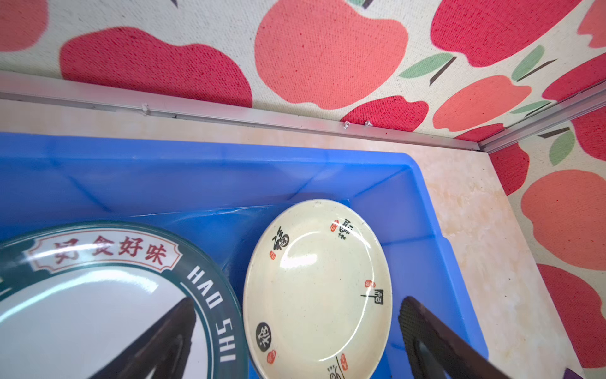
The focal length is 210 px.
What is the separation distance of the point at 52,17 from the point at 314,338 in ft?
1.06

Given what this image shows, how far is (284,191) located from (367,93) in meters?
0.21

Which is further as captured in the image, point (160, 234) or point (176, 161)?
point (160, 234)

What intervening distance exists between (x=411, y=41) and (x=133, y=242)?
0.33 meters

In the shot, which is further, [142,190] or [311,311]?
[311,311]

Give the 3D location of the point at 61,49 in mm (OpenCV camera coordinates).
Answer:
(-209, -112, 186)

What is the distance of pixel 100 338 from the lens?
12.9 centimetres

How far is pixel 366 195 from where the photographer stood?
0.825ft

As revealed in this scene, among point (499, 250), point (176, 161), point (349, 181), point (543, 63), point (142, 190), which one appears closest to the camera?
point (176, 161)

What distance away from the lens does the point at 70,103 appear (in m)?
0.20

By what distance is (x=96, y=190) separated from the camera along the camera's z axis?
0.12m

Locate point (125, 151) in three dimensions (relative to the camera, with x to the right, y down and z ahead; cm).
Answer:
(-8.7, -1.6, 10.6)

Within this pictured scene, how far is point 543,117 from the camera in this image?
0.46 m

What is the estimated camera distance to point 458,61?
0.956ft

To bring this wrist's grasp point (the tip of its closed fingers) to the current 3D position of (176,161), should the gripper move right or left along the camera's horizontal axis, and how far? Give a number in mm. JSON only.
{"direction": "left", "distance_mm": 66}

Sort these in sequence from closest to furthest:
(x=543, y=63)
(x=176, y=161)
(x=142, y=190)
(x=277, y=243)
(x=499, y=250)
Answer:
(x=176, y=161) → (x=142, y=190) → (x=277, y=243) → (x=543, y=63) → (x=499, y=250)

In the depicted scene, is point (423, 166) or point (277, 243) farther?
point (423, 166)

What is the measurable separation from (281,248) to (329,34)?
0.21 meters

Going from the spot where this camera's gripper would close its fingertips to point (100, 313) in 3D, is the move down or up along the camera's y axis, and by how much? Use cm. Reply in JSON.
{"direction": "down", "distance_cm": 2.4}

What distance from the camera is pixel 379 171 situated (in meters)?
0.20

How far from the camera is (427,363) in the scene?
0.258ft

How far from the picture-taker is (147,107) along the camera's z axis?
227 millimetres

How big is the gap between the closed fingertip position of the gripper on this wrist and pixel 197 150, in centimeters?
9.3

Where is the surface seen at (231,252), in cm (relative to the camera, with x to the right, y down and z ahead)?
(-6.3, 5.9, 19.8)

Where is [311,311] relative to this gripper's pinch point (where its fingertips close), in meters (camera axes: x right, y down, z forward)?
(0.013, 0.055, 0.097)

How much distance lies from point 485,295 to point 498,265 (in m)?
0.08

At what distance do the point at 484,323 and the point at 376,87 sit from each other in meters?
0.36
